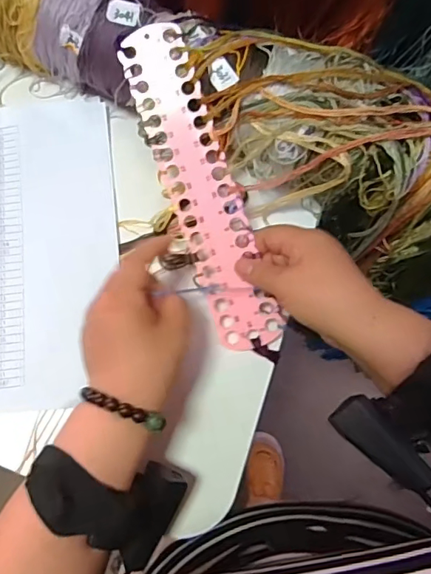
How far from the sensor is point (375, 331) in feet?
1.156

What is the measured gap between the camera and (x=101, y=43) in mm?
408

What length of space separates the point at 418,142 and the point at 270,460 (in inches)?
40.35

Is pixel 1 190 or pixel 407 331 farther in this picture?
pixel 1 190

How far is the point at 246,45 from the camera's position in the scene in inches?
15.85

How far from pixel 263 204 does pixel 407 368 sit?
0.199 meters

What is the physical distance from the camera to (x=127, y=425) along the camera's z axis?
331mm

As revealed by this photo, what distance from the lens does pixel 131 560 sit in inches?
14.19

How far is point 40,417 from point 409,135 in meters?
0.386

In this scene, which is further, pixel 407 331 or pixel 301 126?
pixel 301 126

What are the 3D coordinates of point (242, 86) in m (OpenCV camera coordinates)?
(0.022, -0.174, 0.402)

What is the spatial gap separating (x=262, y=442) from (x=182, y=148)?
1.003m

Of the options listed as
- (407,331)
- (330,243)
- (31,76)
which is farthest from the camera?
(31,76)

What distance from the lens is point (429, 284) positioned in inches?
19.17

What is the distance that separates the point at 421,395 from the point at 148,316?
189mm

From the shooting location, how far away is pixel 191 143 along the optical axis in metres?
0.410

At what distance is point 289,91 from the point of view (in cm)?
40.2

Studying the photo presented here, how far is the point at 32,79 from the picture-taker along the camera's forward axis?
48.2 cm

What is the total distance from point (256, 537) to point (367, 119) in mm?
338

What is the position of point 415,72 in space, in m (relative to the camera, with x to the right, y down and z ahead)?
(0.202, -0.222, 0.502)

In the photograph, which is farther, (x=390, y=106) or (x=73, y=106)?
(x=73, y=106)

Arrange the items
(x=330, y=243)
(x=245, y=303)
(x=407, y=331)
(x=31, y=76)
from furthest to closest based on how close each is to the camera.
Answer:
1. (x=31, y=76)
2. (x=245, y=303)
3. (x=330, y=243)
4. (x=407, y=331)
